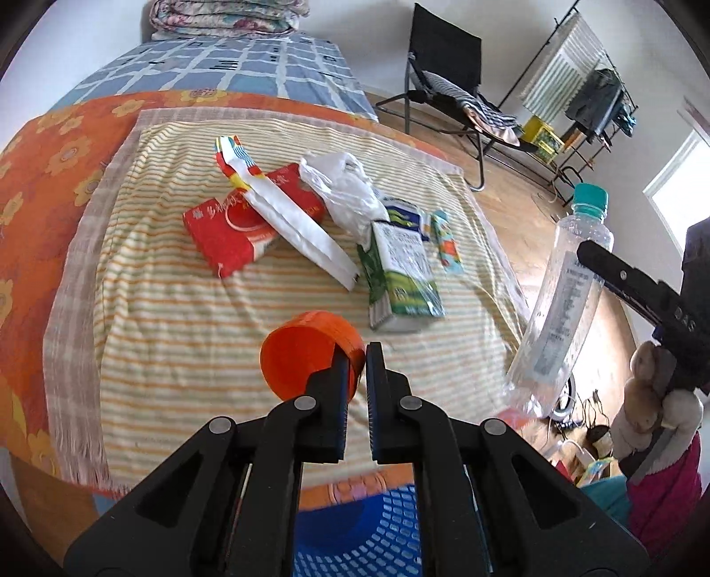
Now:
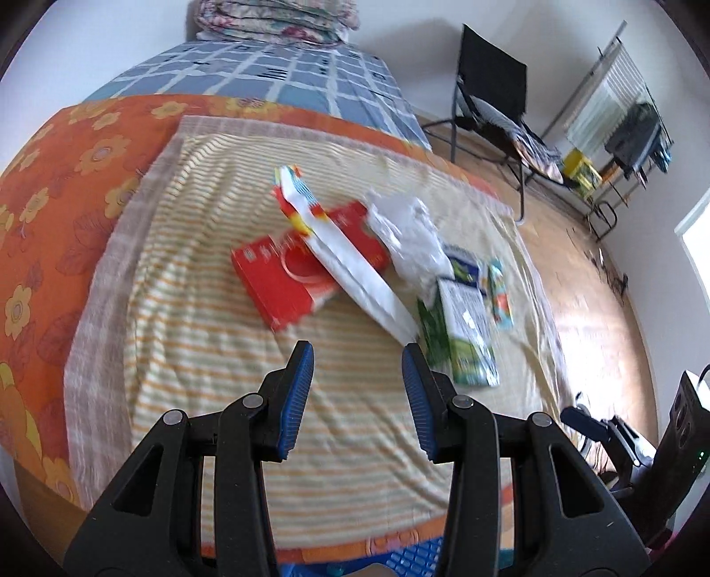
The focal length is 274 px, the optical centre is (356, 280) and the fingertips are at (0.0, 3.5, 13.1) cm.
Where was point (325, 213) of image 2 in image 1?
[263, 173]
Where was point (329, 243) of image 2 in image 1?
[265, 195]
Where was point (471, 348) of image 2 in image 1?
[408, 281]
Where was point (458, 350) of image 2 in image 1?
[394, 282]
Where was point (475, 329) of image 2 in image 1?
[413, 265]
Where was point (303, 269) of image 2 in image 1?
[245, 221]
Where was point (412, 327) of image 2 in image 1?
[350, 267]
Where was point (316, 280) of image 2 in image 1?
[256, 230]
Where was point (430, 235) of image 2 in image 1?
[363, 184]
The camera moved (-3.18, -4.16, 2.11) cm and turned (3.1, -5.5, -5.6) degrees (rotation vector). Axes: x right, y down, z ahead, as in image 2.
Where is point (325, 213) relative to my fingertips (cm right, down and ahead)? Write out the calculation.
In image 1: (263, 173)
Lens distortion: too large to triangulate
Estimated depth ≈ 24.3 cm
Right of the camera ≈ -2.8 cm
Down from the camera ≈ -6.1 cm
From the fingertips = (right, down, depth) - fingertips = (-2.8, -6.1, 24.3) - (0.0, 3.5, 13.1) = (-2.8, -9.6, 11.2) cm
Is that point where the fingertips would close? no
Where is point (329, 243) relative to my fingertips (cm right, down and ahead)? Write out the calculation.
In image 1: (265, 195)
Lens distortion: too large to triangulate
Estimated depth ≈ 23.0 cm
Right of the camera = (x - centre x) · depth / focal length = (329 - 356) · 23.0 / 274 = -2.3 cm
Down from the camera = (y - centre y) · depth / focal length = (243 - 280) · 23.0 / 274 = -3.1 cm
From the fingertips = (right, down, depth) - fingertips = (-2.3, -3.1, 23.0) - (0.0, 3.5, 13.1) = (-2.3, -6.6, 9.9) cm
Is that point where the fingertips would close? no
